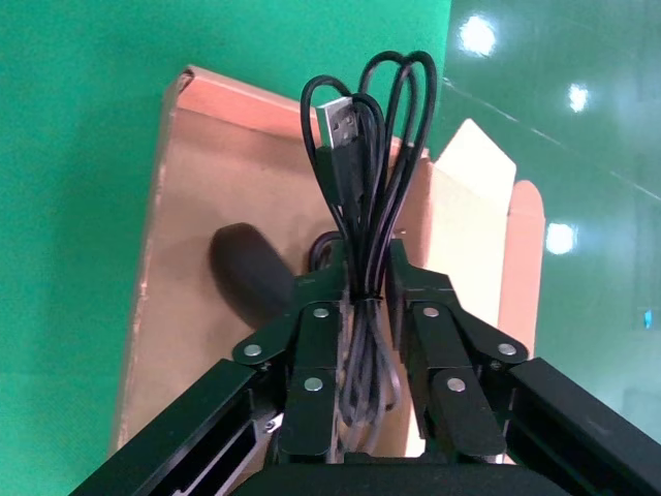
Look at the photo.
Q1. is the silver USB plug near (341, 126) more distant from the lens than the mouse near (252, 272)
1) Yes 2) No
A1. 2

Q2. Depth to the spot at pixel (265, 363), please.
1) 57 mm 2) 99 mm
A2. 2

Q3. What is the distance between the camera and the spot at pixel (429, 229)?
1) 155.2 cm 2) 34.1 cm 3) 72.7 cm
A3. 2

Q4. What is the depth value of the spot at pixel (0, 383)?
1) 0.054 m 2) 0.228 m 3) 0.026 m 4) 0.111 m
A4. 2

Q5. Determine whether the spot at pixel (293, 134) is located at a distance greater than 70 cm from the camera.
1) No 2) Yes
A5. 1

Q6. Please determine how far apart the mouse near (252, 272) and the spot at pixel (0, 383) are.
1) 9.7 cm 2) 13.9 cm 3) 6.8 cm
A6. 2

